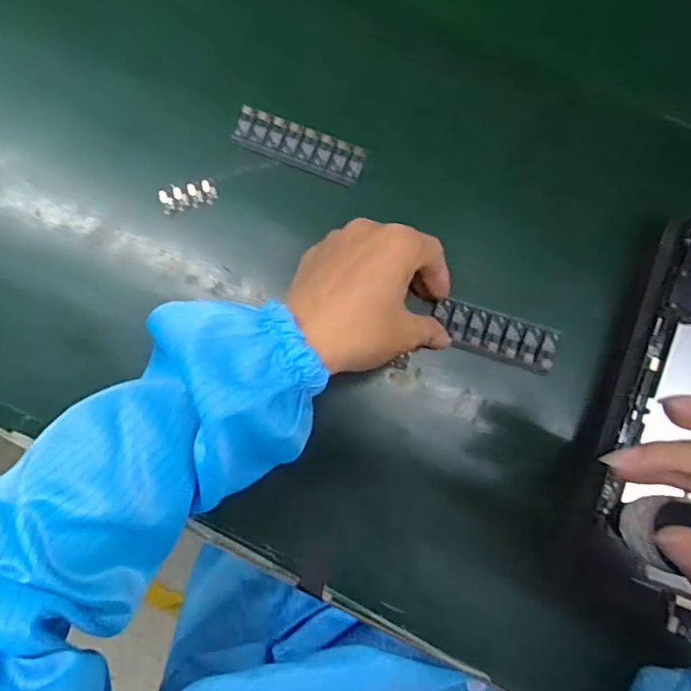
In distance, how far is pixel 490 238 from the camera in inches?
15.71

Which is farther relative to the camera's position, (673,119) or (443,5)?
(443,5)

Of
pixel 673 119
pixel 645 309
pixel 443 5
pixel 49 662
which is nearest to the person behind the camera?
pixel 49 662

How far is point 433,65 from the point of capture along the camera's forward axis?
43.0 centimetres

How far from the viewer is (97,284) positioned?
0.368 metres

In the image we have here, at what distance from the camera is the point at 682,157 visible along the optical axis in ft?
1.177

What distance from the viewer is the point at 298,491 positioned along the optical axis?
1.151 ft

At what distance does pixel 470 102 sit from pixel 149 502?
36.1 centimetres

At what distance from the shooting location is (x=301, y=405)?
0.264 metres

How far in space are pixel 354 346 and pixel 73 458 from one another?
147 millimetres

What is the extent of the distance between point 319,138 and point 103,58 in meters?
0.203

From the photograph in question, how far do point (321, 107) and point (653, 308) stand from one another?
0.300 meters

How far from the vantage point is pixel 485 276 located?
1.312 feet

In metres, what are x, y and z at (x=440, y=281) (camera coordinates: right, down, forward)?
(0.059, -0.039, 0.336)

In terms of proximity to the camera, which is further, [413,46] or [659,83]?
[413,46]

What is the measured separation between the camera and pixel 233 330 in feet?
0.860

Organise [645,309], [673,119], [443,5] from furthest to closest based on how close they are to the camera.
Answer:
[443,5], [673,119], [645,309]

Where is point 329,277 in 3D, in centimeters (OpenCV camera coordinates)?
(-0.8, -3.5, 28.4)

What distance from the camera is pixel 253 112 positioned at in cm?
38.1

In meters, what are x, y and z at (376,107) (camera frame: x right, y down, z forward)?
(0.025, -0.194, 0.442)

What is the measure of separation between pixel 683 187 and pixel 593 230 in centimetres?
6.3

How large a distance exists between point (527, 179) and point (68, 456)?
0.344 metres

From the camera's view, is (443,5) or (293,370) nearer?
(293,370)
